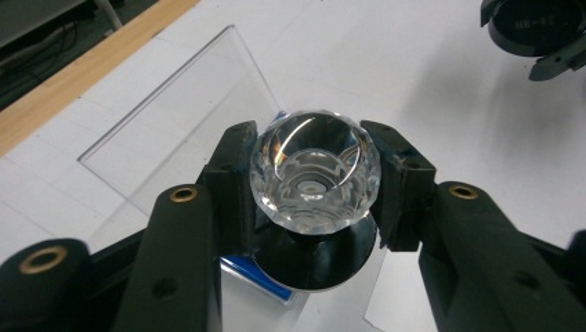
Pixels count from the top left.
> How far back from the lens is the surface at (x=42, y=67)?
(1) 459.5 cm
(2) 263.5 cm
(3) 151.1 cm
3
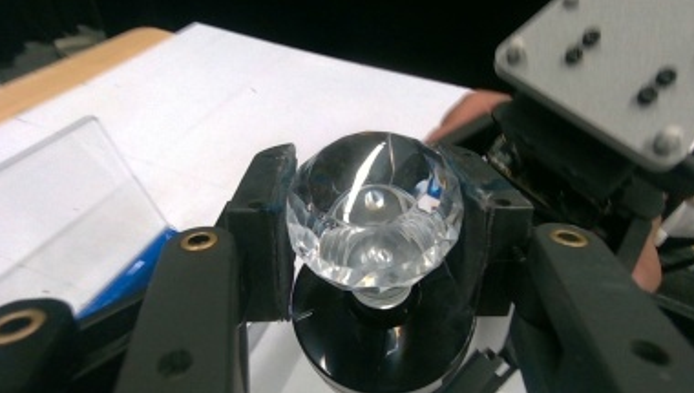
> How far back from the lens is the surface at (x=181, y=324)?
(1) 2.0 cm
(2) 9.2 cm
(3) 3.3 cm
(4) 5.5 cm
4
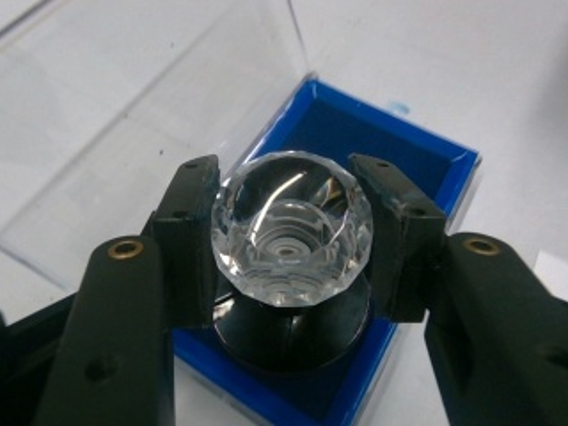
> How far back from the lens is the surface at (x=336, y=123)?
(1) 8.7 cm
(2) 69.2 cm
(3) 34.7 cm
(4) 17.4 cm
4
